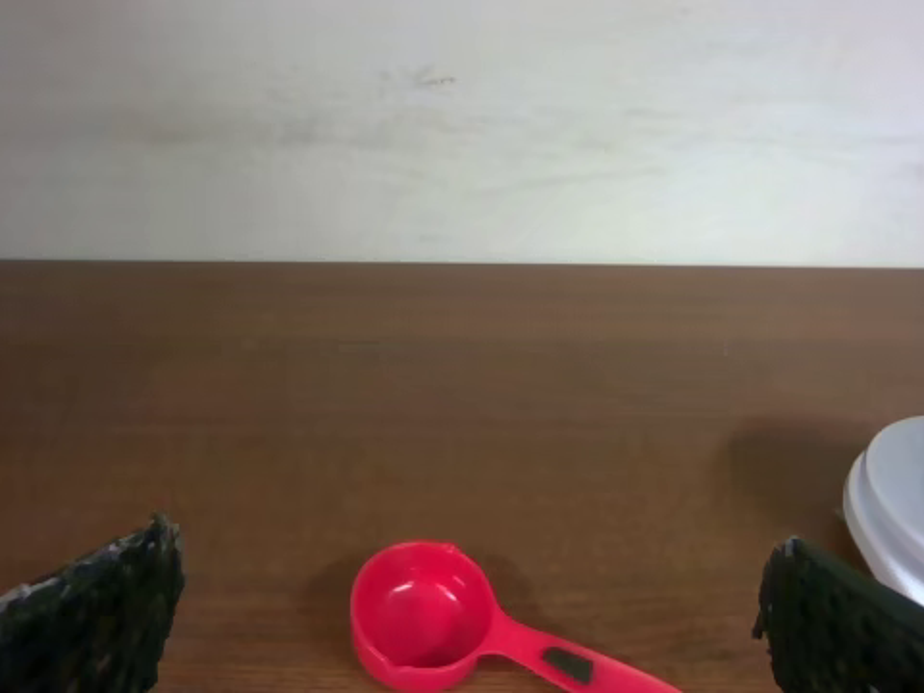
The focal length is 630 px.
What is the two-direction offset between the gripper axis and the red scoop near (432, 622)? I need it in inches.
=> Left 0.8 in; down 6.0 in.
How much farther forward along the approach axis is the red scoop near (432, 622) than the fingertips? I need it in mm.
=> 118 mm.
